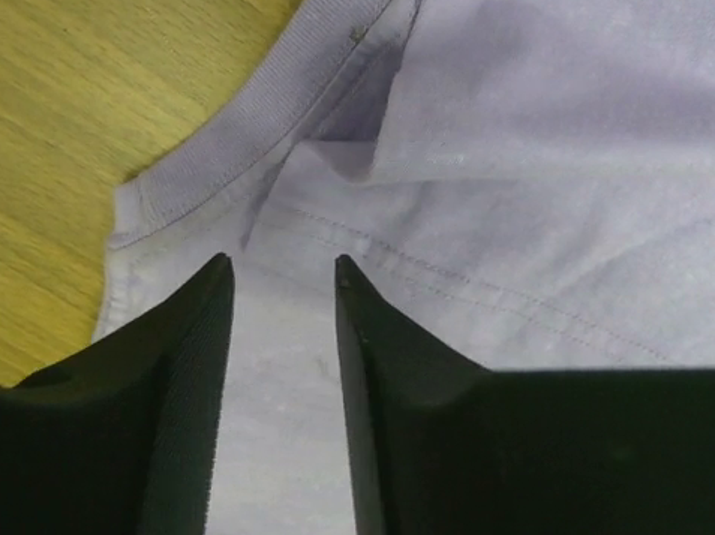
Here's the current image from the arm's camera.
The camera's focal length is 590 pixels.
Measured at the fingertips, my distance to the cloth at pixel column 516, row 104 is 7.8 centimeters.
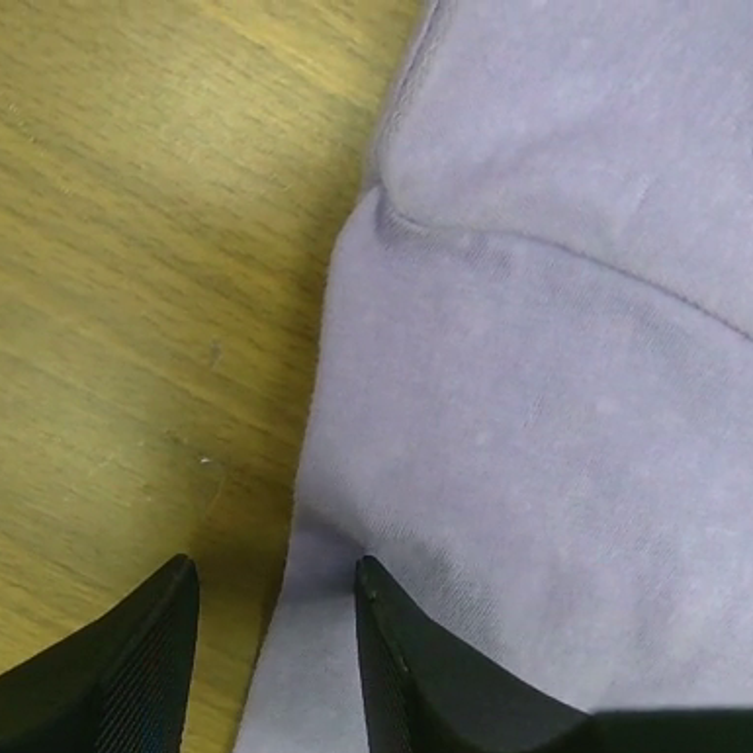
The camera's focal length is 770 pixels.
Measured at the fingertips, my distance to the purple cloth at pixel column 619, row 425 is 7.2 centimeters.
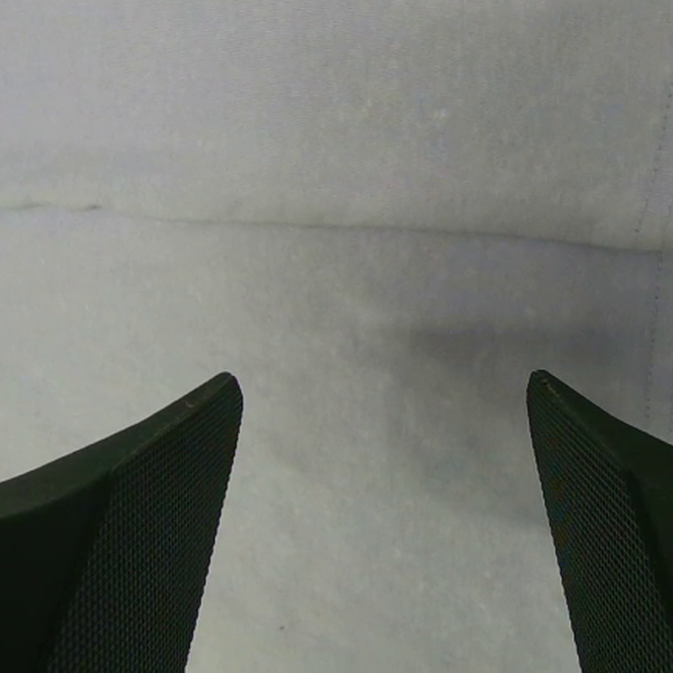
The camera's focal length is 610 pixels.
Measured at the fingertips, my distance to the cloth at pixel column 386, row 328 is 3.7 centimeters.
